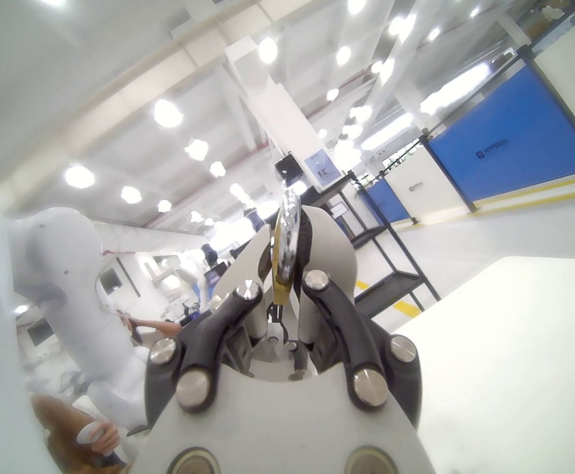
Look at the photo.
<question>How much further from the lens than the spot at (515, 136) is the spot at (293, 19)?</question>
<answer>About 3.9 feet.</answer>
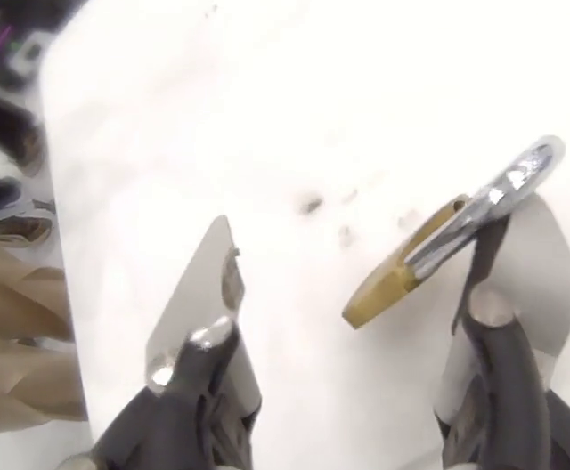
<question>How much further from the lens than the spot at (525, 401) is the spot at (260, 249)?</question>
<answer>About 0.5 feet.</answer>
